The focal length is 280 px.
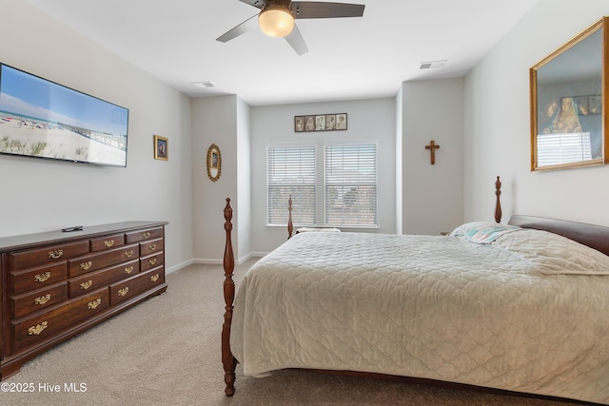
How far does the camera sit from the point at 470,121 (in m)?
3.76

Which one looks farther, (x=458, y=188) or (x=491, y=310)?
(x=458, y=188)

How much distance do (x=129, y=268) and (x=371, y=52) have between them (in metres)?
3.55

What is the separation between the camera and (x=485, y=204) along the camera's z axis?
133 inches

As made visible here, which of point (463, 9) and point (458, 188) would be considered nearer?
point (463, 9)

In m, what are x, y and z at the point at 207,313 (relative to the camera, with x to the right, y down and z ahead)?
(-0.98, 1.12, 2.82)

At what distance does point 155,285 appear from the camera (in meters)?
3.25

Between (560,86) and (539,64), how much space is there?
354 millimetres

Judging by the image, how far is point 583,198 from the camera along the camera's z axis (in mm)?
1924

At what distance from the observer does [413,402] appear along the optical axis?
62.2 inches

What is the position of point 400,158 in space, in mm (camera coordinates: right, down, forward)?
(1486, -695, 4309)

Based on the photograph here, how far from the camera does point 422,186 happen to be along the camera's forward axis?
4102 millimetres

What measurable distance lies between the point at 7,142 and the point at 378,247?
2.98 meters

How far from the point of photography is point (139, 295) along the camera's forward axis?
2984mm

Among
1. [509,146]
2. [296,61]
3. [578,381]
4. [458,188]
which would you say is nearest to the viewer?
[578,381]

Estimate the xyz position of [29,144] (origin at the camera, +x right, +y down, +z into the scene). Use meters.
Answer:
(-2.25, -0.48, 2.28)

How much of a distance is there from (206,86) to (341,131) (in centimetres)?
231

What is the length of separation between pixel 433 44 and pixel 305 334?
10.5 feet

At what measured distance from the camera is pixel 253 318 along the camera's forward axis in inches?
61.6

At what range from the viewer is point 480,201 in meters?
3.52

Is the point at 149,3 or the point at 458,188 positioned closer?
the point at 149,3

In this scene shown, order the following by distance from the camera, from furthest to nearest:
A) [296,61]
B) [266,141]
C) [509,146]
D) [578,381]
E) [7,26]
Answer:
[266,141] > [296,61] > [509,146] > [7,26] > [578,381]

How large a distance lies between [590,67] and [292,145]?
3.86 metres
